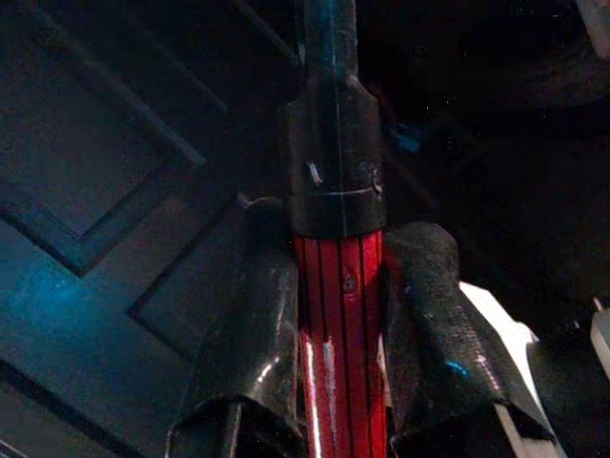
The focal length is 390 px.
<question>I need to know which of point (385, 435) and point (98, 232) is farther from the camera. Tell me briefly.</question>
<answer>Of the pair point (385, 435) and point (98, 232), the one farther out is point (98, 232).</answer>
<question>Distance from camera to point (381, 413): does it exceed 20 cm? Reply YES or NO.</question>
<answer>NO.</answer>
<question>How far off is point (364, 242) from whoever took this picture, in cm? Tell me briefly.</question>
<answer>Measured from the camera, point (364, 242) is 8.1 cm away.</answer>
